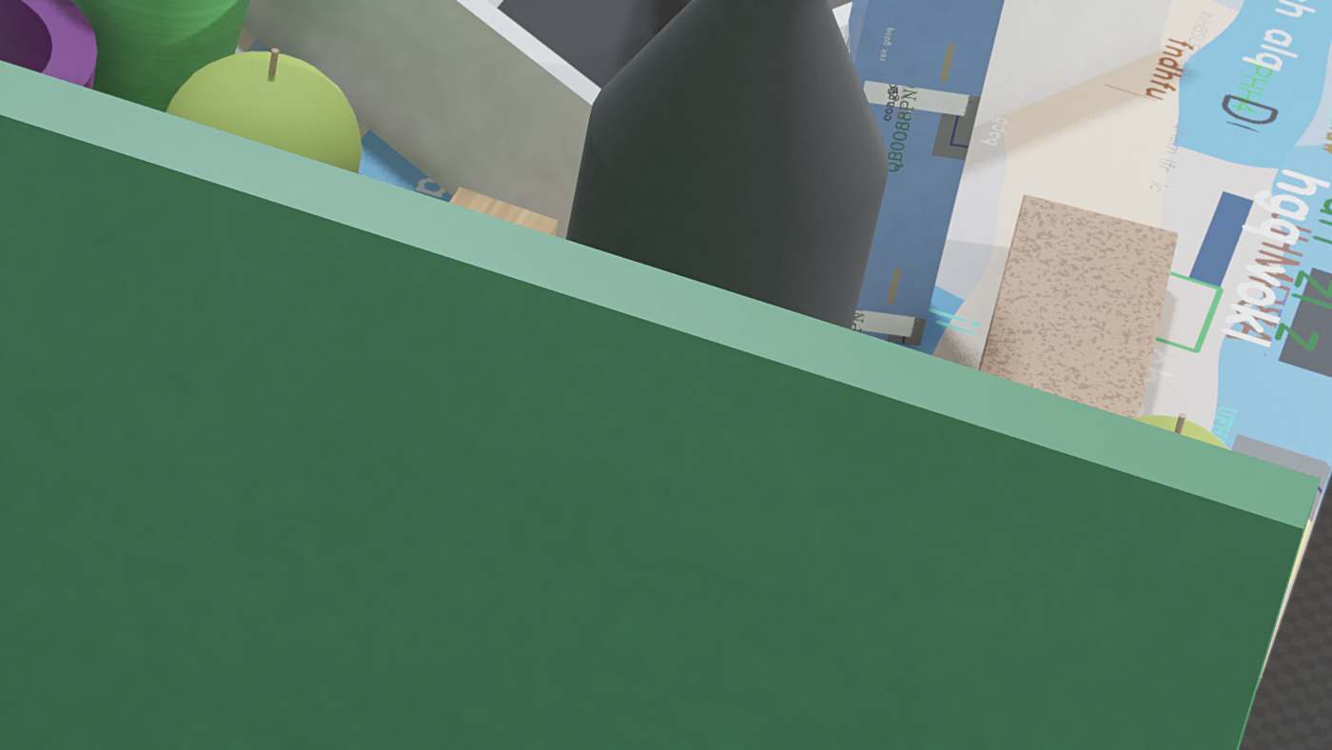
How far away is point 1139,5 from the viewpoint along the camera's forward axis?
2.11m

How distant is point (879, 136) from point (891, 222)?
0.981 feet

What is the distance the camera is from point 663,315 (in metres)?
1.28

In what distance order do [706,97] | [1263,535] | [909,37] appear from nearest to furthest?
[1263,535]
[706,97]
[909,37]

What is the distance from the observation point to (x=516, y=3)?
6.799ft

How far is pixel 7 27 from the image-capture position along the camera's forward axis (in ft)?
6.45

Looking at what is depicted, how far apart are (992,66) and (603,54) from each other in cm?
14.2

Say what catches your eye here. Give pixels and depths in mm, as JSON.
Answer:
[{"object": "box", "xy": [1080, 305], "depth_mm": 1959}]

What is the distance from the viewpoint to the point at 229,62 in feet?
6.32

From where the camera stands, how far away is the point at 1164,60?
2.13 metres

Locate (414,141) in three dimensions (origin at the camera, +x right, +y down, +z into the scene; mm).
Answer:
(-89, -82, 1996)

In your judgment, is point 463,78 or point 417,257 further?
point 463,78

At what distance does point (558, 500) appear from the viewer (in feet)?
4.32

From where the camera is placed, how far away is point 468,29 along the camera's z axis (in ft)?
6.41

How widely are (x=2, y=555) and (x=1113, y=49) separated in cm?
82.9

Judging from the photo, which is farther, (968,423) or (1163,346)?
(1163,346)

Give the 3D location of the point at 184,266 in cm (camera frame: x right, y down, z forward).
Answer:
(-11.1, -2.5, 130.9)

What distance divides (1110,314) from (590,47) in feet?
0.75
